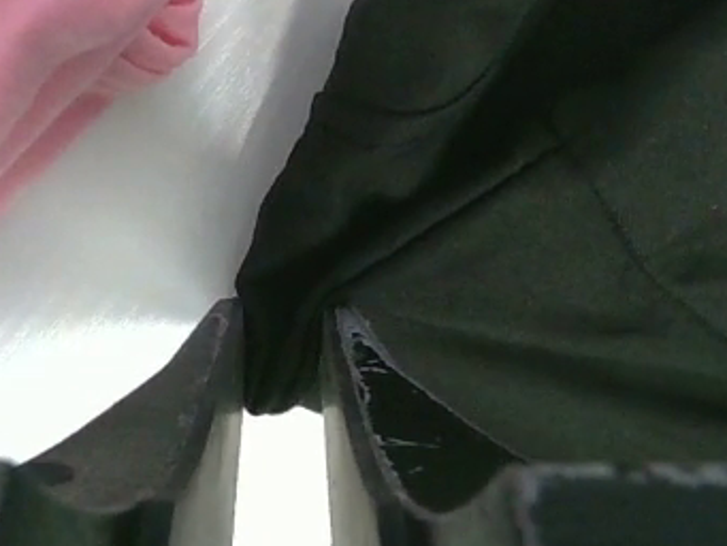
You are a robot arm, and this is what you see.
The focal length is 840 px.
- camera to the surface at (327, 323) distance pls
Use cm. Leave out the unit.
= 13.6
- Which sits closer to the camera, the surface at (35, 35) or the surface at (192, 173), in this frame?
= surface at (35, 35)
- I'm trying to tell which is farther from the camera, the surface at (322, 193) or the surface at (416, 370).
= surface at (416, 370)
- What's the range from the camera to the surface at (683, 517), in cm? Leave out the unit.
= 3.4
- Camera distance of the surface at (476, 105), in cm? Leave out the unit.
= 14.4
